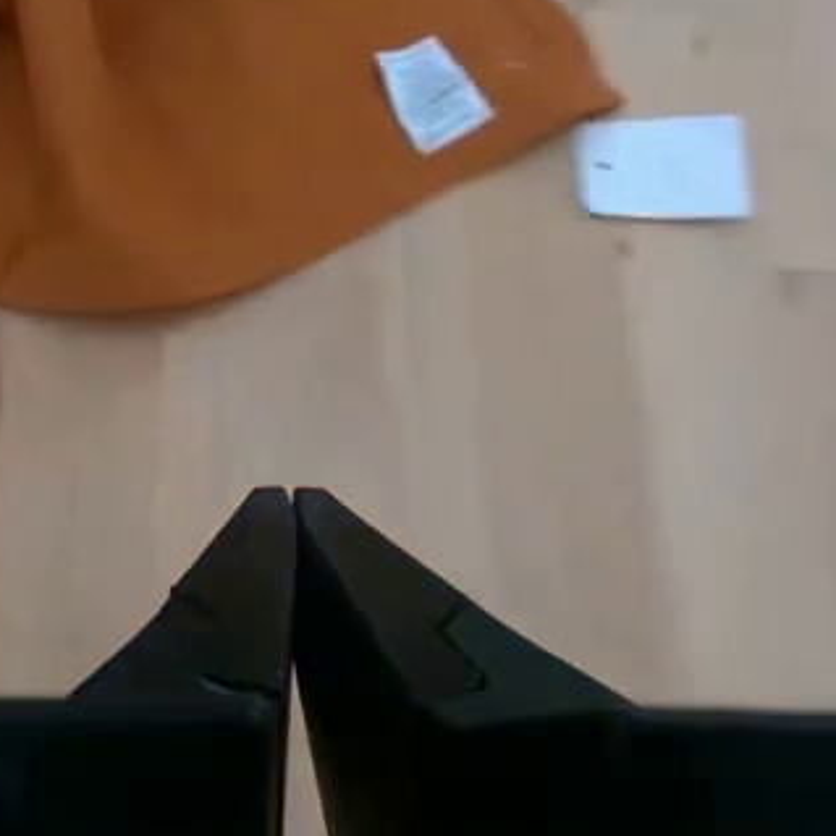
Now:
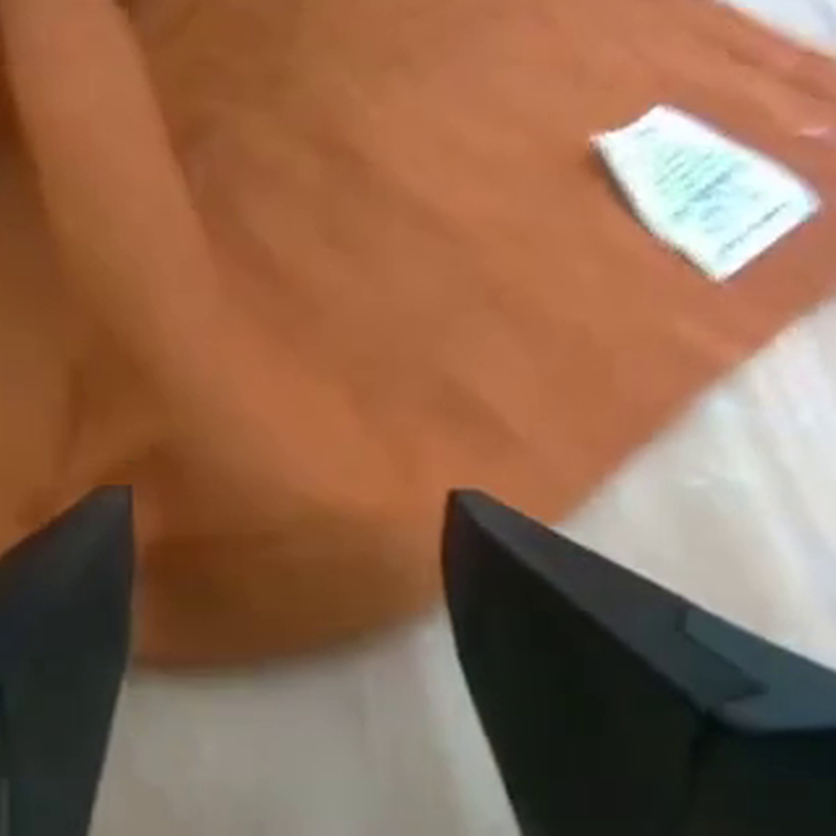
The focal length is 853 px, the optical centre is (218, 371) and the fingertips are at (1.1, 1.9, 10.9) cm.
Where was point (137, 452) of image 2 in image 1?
[62, 218]
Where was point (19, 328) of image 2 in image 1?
[20, 144]
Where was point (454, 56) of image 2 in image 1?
out of view
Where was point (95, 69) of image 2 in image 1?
[59, 5]
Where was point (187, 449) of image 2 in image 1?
[83, 221]
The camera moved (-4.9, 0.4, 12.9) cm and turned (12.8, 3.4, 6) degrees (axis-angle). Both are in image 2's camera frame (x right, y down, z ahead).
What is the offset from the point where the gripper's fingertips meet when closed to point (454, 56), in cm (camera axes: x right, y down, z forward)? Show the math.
In image 1: out of view, so can't triangulate
Depth ≈ 19.2 cm
Right of the camera = (x − centre x) × depth / focal length = (454 − 218) × 19.2 / 853 = 5.3 cm
Down from the camera = (y − centre y) × depth / focal length = (56 − 371) × 19.2 / 853 = -7.1 cm
From the fingertips = (right, down, depth) − fingertips = (5.3, -7.1, 19.2) − (1.1, 1.9, 10.9) = (4.2, -9.0, 8.3) cm
Is that point where the fingertips would close? no
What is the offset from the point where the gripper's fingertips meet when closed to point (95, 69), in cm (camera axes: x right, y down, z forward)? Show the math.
In image 1: (59, 5)
Lens distortion: small
Corrected for the turn = (59, 5) rotated by (-12.8, -3.4, -6) degrees = (-8, 230)
Parallax in y = 230 − 69 = 161 px
Pixels from centre = 230 − 371 = -141 px
Depth = (focal length × move down − pixels from centre × move ahead) / parallax = (853 × 0.4 − (-141) × 12.9) / 161 = (341.2 − (-1818.9)) / 161 = 2160.1 / 161 = 13.4 cm
Right of the camera = (x − centre x) × depth / focal length = (95 − 218) × 13.4 / 853 = -1.9 cm
Down from the camera = (y − centre y) × depth / focal length = (69 − 371) × 13.4 / 853 = -4.7 cm
From the fingertips = (right, down, depth) − fingertips = (-1.9, -4.7, 13.4) − (1.1, 1.9, 10.9) = (-3.0, -6.6, 2.5) cm
Is that point where the fingertips would close? no
